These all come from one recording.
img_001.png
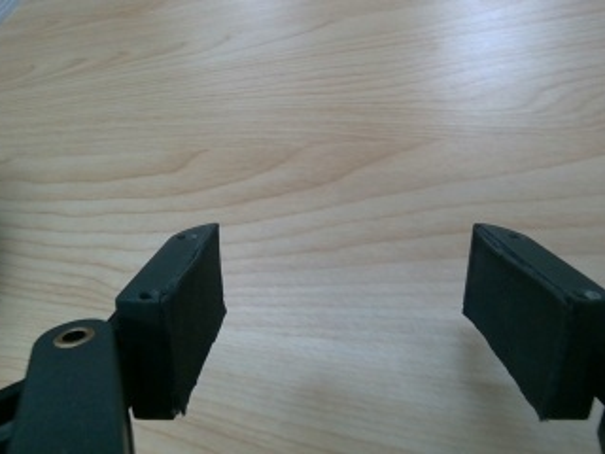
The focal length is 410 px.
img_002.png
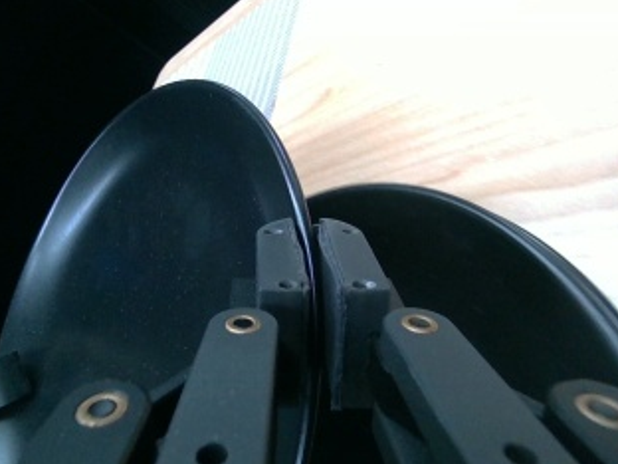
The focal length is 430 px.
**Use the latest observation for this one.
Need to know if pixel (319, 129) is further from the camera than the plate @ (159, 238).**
yes

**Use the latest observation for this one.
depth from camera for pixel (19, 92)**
It's roughly 62.7 centimetres from the lens.

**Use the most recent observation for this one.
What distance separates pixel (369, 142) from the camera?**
I'd say 24.4 centimetres.

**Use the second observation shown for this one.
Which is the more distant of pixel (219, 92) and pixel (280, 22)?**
Pixel (280, 22), it's more distant.

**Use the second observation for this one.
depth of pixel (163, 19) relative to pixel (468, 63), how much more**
Close to 44.6 centimetres.

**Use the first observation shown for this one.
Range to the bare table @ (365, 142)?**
About 17.6 centimetres.

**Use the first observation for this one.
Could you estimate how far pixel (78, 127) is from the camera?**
I'd estimate 24.8 centimetres.

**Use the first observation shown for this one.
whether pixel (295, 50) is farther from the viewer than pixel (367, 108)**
yes

